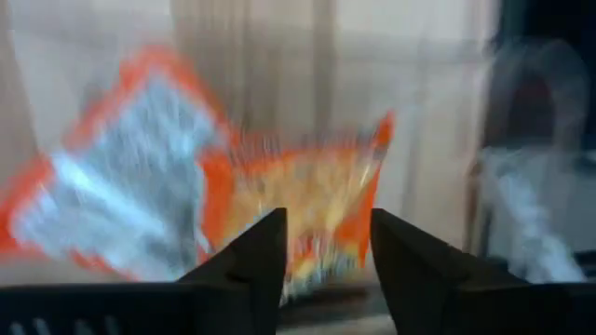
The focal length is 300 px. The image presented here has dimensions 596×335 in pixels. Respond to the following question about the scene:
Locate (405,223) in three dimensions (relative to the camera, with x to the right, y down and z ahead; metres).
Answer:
(0.032, 0.016, 0.091)

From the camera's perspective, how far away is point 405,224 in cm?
9.0

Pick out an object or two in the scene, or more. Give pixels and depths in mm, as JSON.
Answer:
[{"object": "packets", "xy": [186, 186], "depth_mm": 193}]

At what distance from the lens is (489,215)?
0.988ft

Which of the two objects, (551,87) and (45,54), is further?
(551,87)

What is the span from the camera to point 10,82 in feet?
0.69

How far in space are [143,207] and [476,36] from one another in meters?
0.32

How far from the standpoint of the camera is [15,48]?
0.21 m

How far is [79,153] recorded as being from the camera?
162 millimetres

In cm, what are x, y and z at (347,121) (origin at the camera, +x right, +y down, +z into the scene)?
(4.4, -4.6, 28.3)

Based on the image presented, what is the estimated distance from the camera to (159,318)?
0.04m

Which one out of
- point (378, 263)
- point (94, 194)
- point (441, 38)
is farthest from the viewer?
point (441, 38)

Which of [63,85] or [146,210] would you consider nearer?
[146,210]

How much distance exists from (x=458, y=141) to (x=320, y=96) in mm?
155

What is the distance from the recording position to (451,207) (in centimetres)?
32.7

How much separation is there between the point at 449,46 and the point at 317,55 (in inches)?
5.18

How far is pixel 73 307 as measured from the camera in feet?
0.12

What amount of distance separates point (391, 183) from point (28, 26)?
0.32 metres
